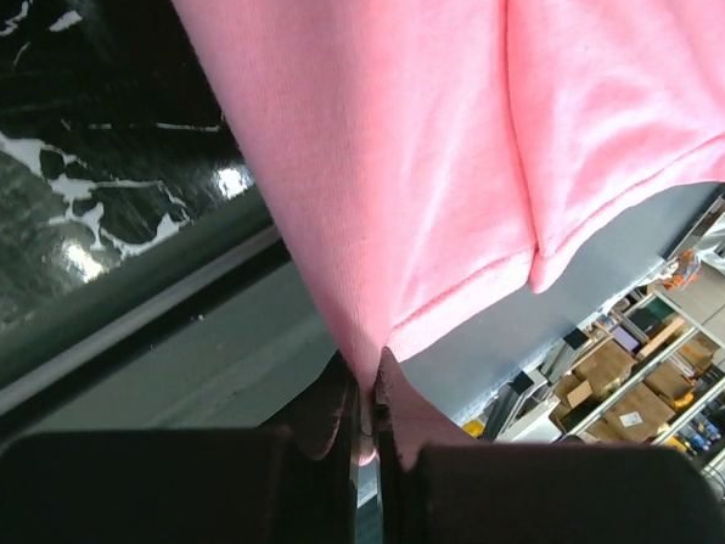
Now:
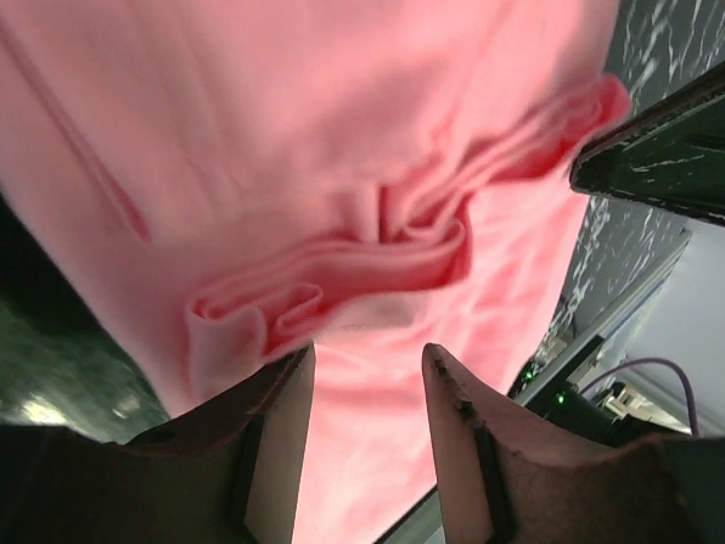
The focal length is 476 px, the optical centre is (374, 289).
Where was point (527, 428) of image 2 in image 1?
on the gripper
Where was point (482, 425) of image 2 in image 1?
on the gripper
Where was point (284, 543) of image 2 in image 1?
on the gripper
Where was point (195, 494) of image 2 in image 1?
on the gripper
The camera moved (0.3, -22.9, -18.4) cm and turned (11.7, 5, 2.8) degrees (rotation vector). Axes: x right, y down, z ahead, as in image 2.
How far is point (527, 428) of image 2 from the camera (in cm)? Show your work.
Same point in image 1: it moves with the camera, so can't triangulate
Depth by eye ≈ 8.0 cm
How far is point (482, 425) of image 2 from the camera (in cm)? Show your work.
Same point in image 1: it moves with the camera, so can't triangulate
Depth by eye ≈ 8.2 cm
